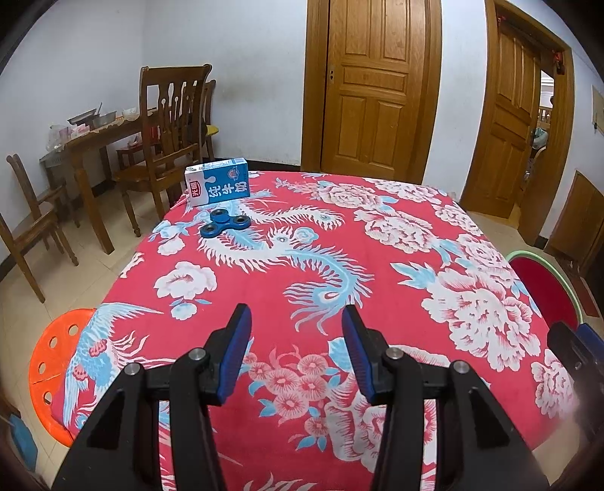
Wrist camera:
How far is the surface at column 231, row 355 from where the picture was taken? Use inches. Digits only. 3.2
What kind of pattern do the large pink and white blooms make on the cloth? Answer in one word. Floral
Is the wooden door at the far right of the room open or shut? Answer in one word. Open
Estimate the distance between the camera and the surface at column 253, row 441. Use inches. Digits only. 4.5
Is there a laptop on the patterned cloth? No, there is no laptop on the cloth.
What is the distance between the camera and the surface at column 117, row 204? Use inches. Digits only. 64.1
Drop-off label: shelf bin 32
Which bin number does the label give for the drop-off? The label gives bin 32.
